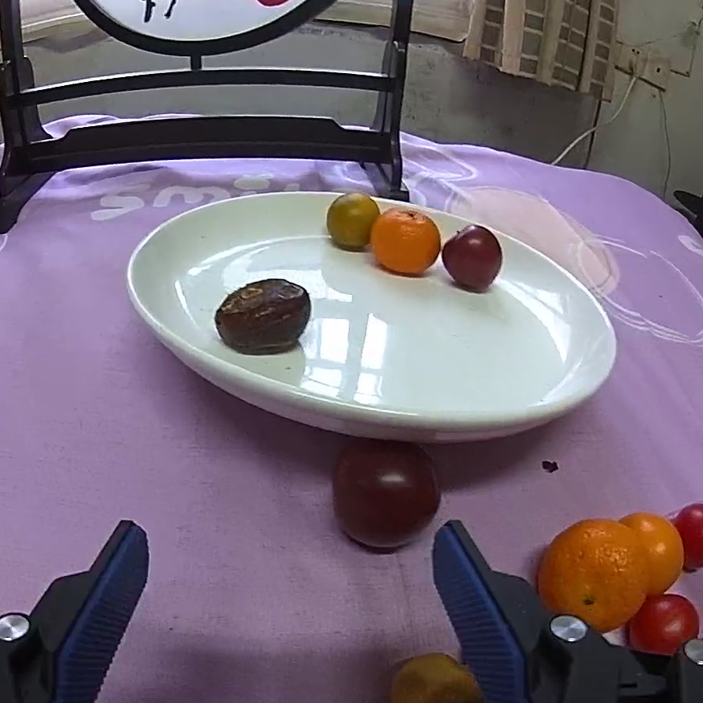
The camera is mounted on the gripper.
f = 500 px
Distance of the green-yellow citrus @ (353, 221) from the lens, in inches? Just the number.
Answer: 12.0
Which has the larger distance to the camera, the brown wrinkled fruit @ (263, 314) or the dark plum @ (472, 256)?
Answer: dark plum
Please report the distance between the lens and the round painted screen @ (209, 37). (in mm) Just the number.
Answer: 316
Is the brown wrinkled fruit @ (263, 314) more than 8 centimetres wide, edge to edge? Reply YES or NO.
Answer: NO
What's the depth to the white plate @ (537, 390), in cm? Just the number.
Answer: 23.1
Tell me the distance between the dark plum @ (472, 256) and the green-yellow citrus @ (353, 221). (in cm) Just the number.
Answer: 8.0
